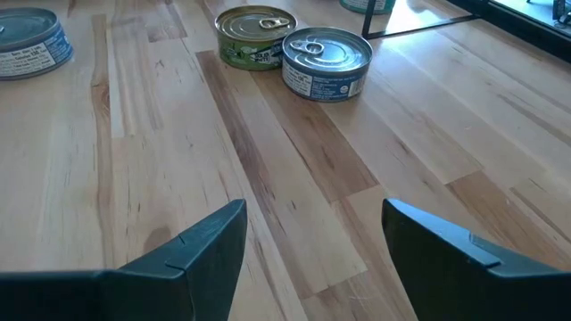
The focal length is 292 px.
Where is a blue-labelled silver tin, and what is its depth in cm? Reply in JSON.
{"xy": [327, 61], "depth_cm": 26.5}
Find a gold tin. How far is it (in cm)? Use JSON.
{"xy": [256, 36], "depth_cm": 28.6}
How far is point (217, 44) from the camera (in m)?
0.34
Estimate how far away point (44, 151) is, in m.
0.22
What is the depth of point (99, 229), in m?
0.18
